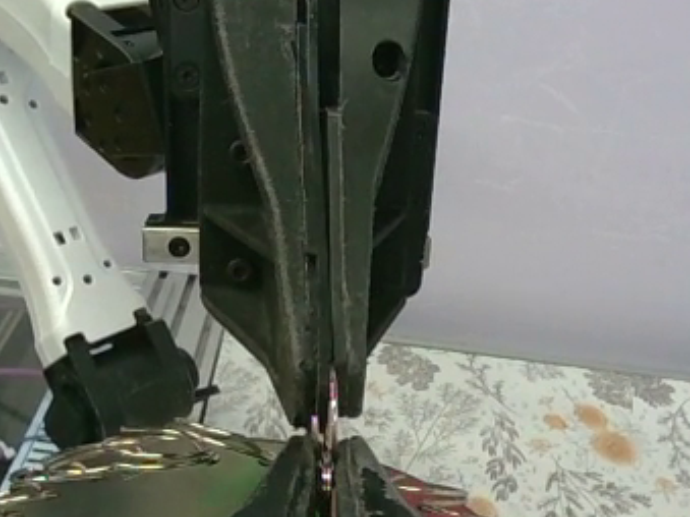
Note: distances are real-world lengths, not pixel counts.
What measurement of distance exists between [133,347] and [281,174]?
352mm

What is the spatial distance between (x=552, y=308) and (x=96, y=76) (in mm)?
614

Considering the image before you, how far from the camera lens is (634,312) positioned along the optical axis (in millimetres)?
835

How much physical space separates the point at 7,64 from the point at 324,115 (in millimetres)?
383

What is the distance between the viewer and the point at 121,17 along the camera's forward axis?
0.34 meters

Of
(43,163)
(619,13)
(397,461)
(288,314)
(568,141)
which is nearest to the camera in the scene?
(288,314)

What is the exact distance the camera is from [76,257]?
48.3cm

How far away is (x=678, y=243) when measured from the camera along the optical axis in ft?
2.60

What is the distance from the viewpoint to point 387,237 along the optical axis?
20.8 cm

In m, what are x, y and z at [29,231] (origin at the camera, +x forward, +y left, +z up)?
(0.473, 0.187, 0.016)

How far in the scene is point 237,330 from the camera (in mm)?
191

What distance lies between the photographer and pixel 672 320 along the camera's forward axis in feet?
2.75

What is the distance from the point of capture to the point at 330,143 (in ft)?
0.56

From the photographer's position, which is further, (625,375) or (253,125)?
(625,375)

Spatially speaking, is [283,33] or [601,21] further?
[601,21]

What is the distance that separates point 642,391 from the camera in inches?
30.10

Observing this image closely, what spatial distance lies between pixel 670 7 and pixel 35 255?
0.54 m

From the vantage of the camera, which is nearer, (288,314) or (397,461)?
(288,314)

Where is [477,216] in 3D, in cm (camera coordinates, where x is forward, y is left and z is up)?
(78.8, -12.8, 3.9)

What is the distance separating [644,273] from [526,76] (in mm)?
244

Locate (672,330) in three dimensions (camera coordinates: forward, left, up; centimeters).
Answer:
(84.5, -34.7, -7.7)

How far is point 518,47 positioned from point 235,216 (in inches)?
22.06

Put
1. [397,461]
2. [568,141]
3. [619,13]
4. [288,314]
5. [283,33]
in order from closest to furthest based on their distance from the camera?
[288,314]
[283,33]
[397,461]
[619,13]
[568,141]
